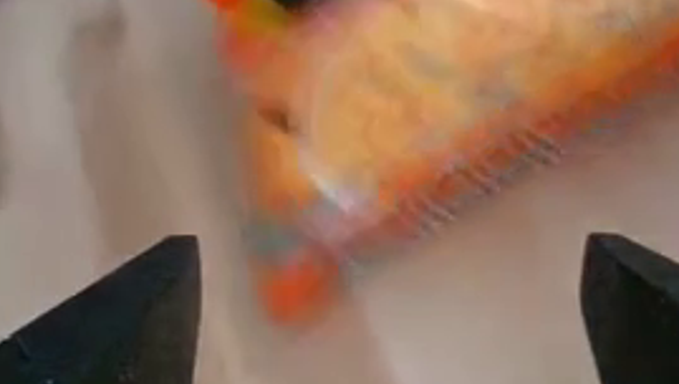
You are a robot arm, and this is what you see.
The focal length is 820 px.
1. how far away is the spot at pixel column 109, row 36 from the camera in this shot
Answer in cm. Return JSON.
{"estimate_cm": 31.9}
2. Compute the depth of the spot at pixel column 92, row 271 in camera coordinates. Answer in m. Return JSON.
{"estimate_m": 0.269}
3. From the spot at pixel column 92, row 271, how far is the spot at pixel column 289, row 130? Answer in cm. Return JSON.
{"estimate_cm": 10.9}
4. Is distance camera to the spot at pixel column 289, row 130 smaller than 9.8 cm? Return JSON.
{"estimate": false}
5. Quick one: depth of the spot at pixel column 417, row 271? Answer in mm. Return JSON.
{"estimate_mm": 196}
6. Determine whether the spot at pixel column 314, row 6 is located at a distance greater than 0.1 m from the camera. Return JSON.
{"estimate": true}
